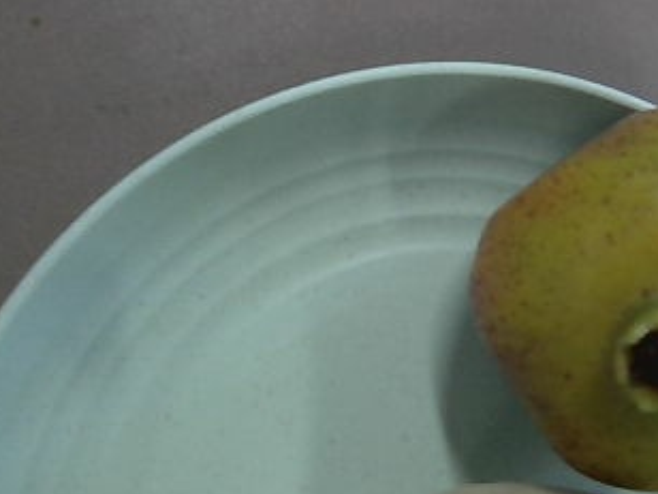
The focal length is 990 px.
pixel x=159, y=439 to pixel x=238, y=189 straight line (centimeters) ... 5.6
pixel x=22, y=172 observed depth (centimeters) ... 23.0
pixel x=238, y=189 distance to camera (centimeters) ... 21.7
